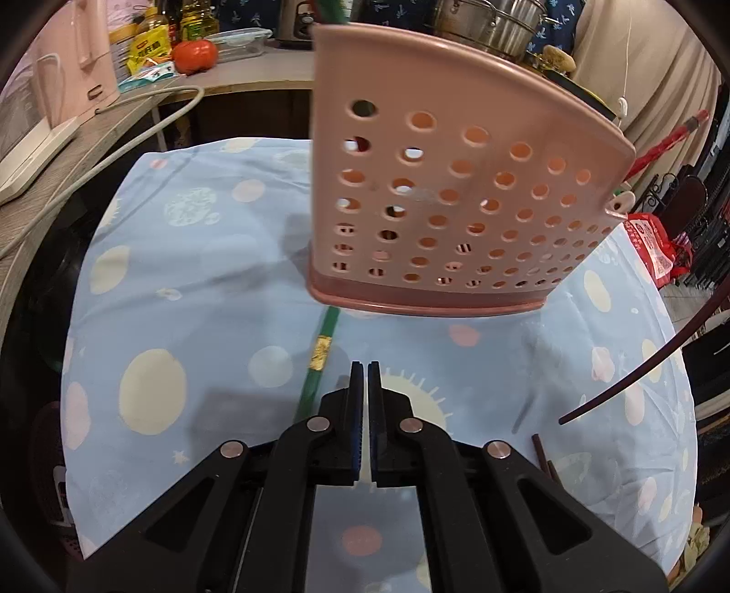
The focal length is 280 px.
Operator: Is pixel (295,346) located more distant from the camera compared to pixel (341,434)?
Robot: yes
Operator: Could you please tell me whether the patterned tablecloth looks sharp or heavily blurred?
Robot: Fairly sharp
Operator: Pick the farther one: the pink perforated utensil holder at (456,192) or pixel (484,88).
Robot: pink perforated utensil holder at (456,192)
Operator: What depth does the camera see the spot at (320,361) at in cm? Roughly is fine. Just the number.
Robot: 15
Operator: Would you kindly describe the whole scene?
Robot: A dark two-fingered gripper reaches over a table covered with a light blue cloth patterned with pale spots. A pink container with rows of holes stands on the cloth, and a few thin sticks are nearby. Behind it is a cluttered counter with bottles, a red tomato-like item and a metal pot, with a beige curtain to the right.
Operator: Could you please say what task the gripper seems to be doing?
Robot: Possibly picking up a thin stick
